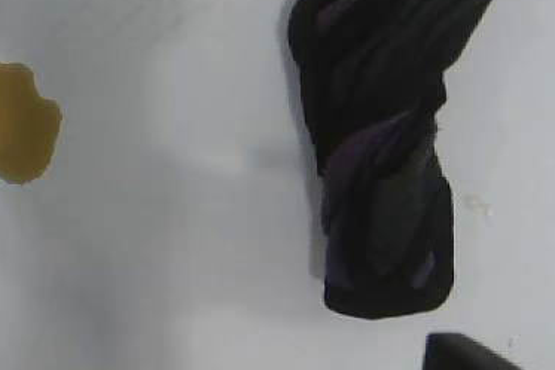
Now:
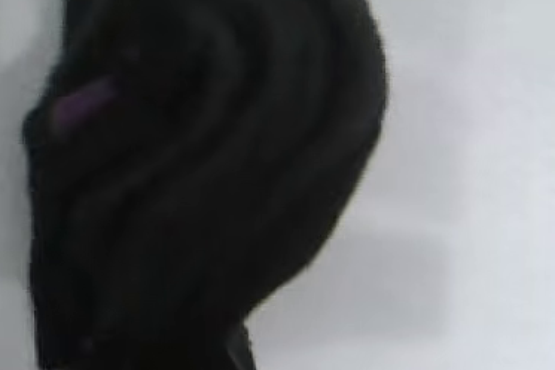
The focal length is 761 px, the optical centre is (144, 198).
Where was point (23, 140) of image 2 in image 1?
[278, 45]
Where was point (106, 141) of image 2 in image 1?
[329, 18]
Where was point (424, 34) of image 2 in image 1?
out of view
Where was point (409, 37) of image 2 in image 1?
out of view
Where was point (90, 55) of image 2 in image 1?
out of view
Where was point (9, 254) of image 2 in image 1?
[267, 119]
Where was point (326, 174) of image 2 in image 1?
[459, 23]
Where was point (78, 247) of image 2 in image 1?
[312, 81]
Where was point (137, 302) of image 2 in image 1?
[347, 103]
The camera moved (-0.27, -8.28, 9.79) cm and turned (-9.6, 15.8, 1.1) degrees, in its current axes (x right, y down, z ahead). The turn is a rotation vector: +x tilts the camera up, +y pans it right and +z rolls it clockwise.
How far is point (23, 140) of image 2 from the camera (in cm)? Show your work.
Match in image 1: (278, 45)
Lens distortion: small
With the camera's turn undone = (278, 45) rotated by (9.6, -15.8, -1.1) degrees = (63, -93)
Disparity in y = -93 - 140 = -233 px
Pixels from centre = -93 - 198 = -291 px
Depth = (focal length * move down - pixels from centre * move ahead) / disparity = (761 * (-8.28) - (-291) * 9.79) / (-233) = (-6301.08 - (-2848.89)) / (-233) = -3452.19 / (-233) = 14.8 cm
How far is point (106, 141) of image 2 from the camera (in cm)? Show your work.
Match in image 1: (329, 18)
Lens distortion: small
With the camera's turn undone = (329, 18) rotated by (9.6, -15.8, -1.1) degrees = (115, -119)
Disparity in y = -119 - 141 = -260 px
Pixels from centre = -119 - 198 = -317 px
Depth = (focal length * move down - pixels from centre * move ahead) / disparity = (761 * (-8.28) - (-317) * 9.79) / (-260) = (-6301.08 - (-3103.43)) / (-260) = -3197.65 / (-260) = 12.3 cm
